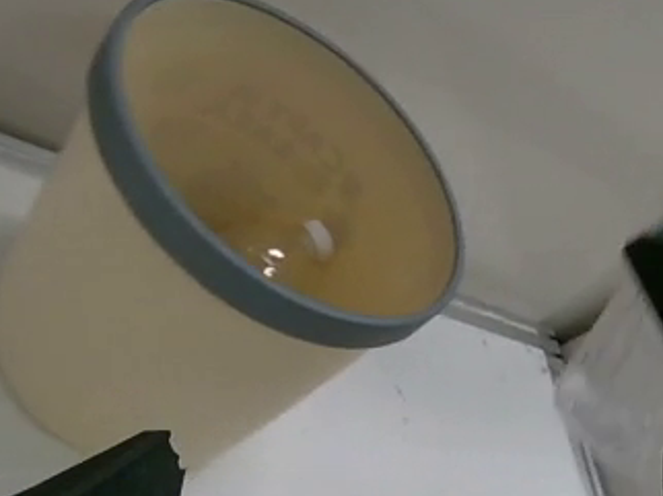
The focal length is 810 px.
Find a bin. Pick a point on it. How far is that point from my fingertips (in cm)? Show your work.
Where the fingertips would meet: pixel (418, 447), depth ~ 14.9 cm
Bin: pixel (136, 348), depth ~ 44.1 cm
Forward = object depth - fingertip depth = 44.1 - 14.9 = 29.2 cm
Right of the fingertips ~ -16.6 cm
Down from the fingertips ~ -2.2 cm
Distance = sqrt(forward**2 + right**2 + down**2) = sqrt(29.2**2 + (-16.6)**2 + (-2.2)**2) = 33.7 cm
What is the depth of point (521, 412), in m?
0.921
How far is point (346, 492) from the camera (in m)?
0.686
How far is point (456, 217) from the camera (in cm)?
53.5
